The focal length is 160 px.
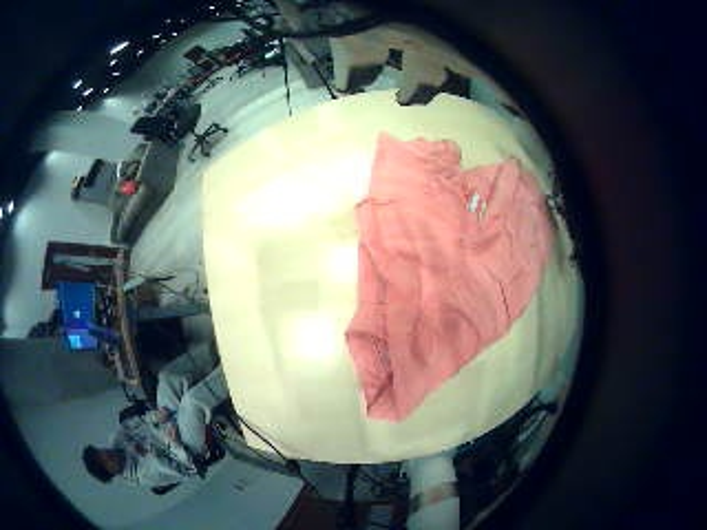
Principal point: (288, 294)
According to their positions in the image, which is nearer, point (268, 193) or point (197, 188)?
point (268, 193)

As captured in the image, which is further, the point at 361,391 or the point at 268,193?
the point at 268,193

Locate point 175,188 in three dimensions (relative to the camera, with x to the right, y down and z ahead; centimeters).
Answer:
(-171.6, -160.0, 191.2)

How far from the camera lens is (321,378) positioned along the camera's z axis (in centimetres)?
24.6

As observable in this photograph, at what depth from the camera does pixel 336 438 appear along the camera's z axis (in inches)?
9.10

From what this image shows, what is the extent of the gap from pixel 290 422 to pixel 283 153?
1.774 feet

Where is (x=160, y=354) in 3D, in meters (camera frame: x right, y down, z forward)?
(-1.334, 0.629, 1.377)

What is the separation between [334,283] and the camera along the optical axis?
0.238m

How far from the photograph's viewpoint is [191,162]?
5.698ft

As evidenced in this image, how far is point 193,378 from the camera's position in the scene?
0.997m

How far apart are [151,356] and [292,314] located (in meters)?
1.837

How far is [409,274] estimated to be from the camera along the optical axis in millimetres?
151

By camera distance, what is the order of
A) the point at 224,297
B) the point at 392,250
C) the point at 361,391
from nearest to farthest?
the point at 392,250 < the point at 361,391 < the point at 224,297

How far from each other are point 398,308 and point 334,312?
0.333 feet

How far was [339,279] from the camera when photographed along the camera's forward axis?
0.772 ft

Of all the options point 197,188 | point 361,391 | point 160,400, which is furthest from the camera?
point 197,188

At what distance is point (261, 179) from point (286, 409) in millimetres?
458

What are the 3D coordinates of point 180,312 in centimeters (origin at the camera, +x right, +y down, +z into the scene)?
(-71.2, 12.1, 95.7)

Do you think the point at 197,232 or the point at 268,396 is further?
the point at 197,232

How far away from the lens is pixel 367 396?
181mm

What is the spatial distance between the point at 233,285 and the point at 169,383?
3.436ft

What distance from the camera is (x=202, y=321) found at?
150.8 cm

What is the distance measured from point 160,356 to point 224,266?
172.9 cm
